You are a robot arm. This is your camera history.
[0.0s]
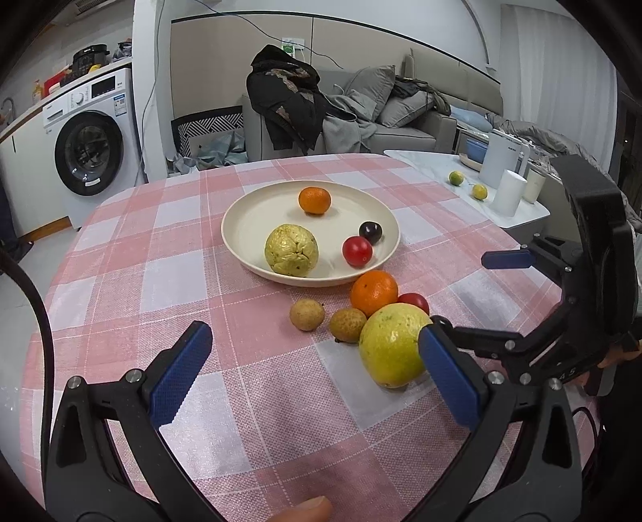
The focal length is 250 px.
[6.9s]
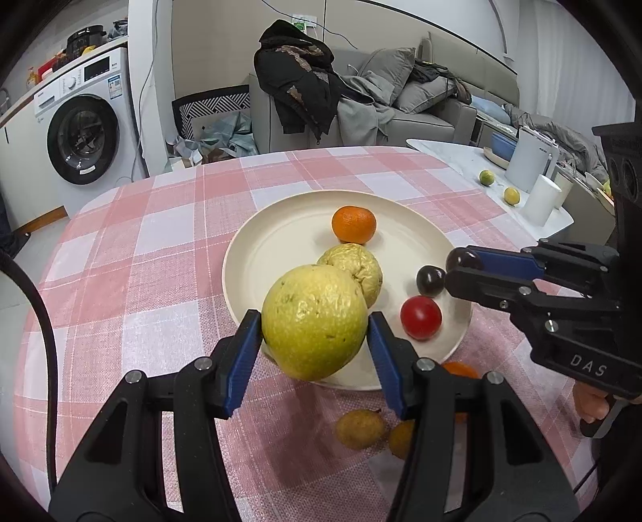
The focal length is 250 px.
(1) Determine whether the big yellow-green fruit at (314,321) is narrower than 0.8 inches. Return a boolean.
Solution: False
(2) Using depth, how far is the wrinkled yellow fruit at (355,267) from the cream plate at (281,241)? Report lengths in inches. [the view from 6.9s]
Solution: 3.5
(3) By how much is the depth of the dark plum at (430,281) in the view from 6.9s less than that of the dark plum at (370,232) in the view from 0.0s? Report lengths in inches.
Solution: 3.3
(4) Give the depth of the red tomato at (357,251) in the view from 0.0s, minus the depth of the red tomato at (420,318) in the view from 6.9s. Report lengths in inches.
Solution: 3.2
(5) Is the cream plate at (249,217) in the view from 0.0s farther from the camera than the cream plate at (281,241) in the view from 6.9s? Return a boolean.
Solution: True
